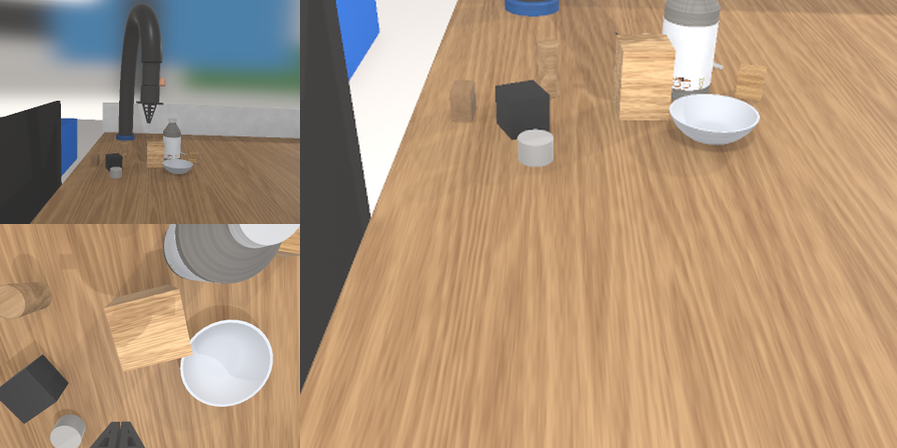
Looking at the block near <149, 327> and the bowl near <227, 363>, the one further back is the bowl.
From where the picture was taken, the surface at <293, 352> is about 0.297 metres away.
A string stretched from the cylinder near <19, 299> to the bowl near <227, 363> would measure 0.227 metres.
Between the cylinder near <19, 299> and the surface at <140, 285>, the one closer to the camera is the cylinder near <19, 299>.
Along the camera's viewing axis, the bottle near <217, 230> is 0.133 metres out.
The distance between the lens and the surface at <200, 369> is 0.293 metres.
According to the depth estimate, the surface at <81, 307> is 0.275 metres from the camera.
